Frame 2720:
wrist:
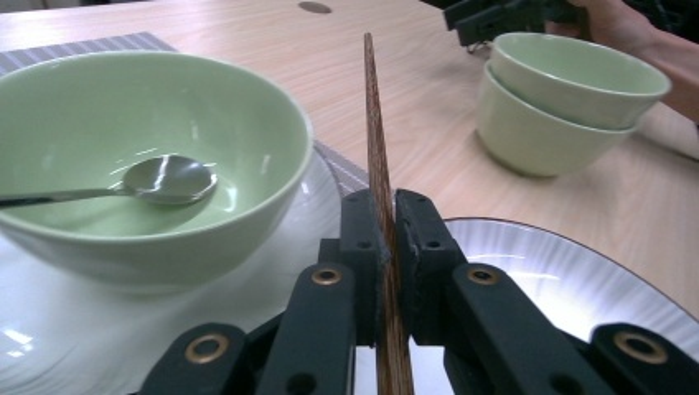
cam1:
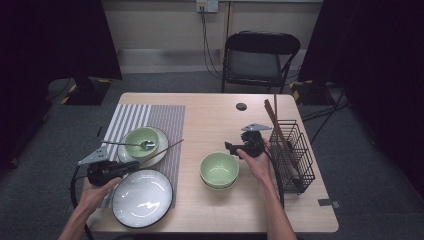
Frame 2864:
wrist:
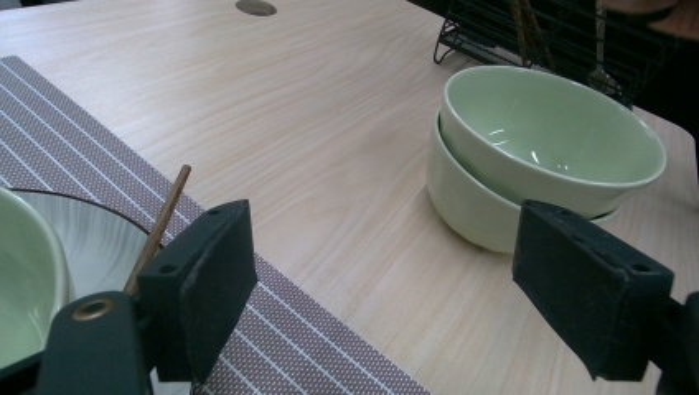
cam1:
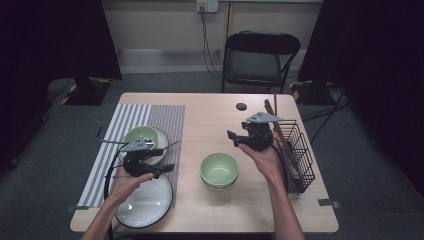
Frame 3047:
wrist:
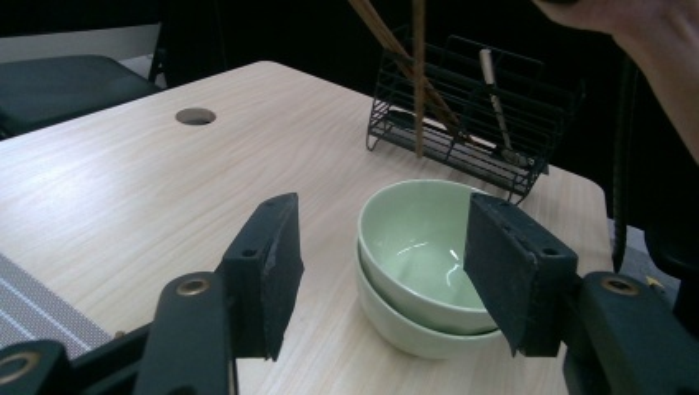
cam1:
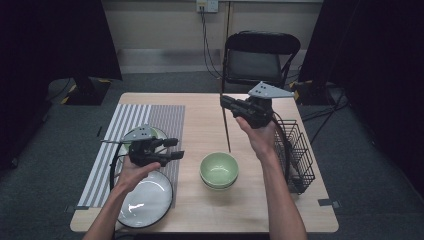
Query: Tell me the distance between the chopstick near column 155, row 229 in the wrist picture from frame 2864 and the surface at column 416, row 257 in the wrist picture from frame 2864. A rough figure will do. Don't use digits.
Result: one hundred forty-eight millimetres
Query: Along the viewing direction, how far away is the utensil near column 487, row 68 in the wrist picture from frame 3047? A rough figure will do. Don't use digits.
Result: three hundred thirty-seven millimetres
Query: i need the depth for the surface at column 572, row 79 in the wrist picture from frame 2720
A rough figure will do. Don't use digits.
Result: three hundred nineteen millimetres
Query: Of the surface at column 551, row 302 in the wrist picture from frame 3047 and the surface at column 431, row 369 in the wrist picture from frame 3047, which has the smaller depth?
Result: the surface at column 551, row 302 in the wrist picture from frame 3047
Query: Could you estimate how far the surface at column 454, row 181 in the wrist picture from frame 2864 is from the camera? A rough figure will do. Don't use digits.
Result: two hundred two millimetres
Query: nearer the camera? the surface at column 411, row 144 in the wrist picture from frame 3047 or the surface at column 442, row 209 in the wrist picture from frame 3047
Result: the surface at column 442, row 209 in the wrist picture from frame 3047
